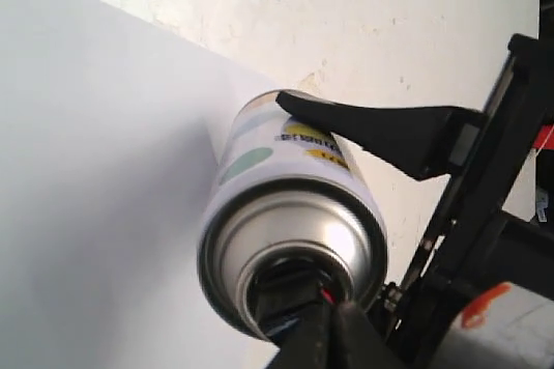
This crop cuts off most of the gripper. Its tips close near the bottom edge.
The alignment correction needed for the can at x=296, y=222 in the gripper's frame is 11 mm to the left and 24 mm up.
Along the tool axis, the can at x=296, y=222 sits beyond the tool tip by 28 mm.
